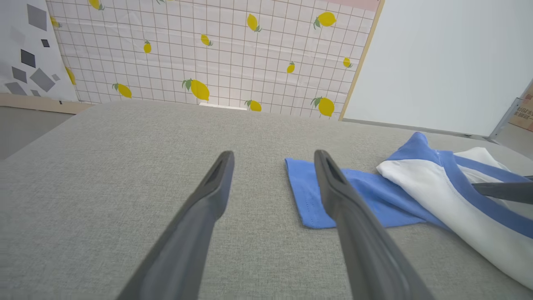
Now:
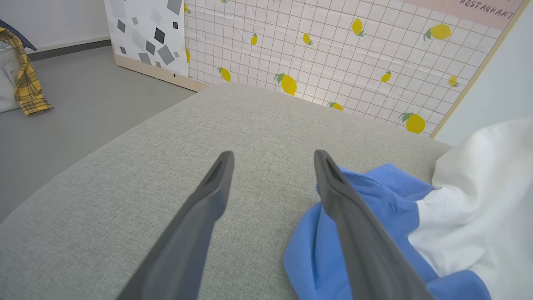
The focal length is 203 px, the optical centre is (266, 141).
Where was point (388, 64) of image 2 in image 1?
[290, 55]
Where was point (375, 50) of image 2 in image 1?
[275, 44]
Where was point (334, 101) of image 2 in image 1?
[250, 99]
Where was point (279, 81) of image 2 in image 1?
[188, 87]
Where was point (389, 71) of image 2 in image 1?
[292, 62]
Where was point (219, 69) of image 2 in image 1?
[114, 85]
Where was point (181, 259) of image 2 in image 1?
on the gripper
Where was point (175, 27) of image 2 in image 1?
[46, 46]
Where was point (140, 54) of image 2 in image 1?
[7, 84]
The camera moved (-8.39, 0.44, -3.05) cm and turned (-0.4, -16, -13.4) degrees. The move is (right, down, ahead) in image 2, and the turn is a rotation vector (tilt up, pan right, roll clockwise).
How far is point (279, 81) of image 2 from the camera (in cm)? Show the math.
Same point in image 1: (188, 87)
Lens distortion: small
Corrected for the turn = (188, 87) rotated by (0.4, 16, 13.4) degrees = (261, 79)
Disparity in x = 261 - 279 = -18 px
Pixels from centre = 261 - 266 = -5 px
Depth = (focal length * move right - pixels from centre * move ahead) / disparity = (203 * (-8.39) - (-5) * (-3.05)) / (-18) = (-1703.17 - 15.25) / (-18) = -1718.42 / (-18) = 95.5 cm
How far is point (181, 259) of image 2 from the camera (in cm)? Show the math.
Same point in image 1: it moves with the camera, so can't triangulate
Estimated depth ≈ 5.8 cm
